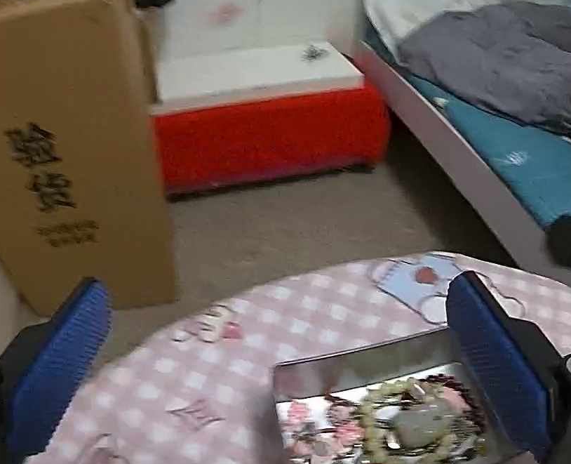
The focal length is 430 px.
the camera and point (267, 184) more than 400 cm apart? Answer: no
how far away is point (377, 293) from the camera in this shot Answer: Looks like 34.2 cm.
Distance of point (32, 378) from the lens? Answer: It's 7.6 cm away.
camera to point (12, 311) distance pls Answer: That's 98.4 cm.
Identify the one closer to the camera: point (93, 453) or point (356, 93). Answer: Point (93, 453) is closest.
